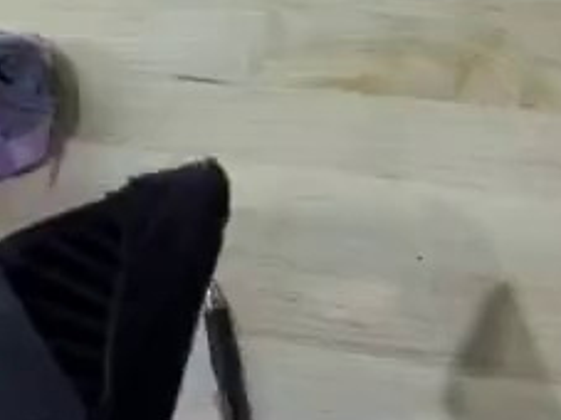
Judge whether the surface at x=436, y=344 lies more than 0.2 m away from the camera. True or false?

True.

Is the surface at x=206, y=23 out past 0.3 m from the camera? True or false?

True.

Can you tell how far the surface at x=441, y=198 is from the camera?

0.466 m.

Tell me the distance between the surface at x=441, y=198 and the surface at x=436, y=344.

0.074 m.

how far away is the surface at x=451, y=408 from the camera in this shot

0.442 m.

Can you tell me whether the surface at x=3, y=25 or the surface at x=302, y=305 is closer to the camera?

The surface at x=302, y=305.

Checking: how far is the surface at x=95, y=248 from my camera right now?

0.160 m.

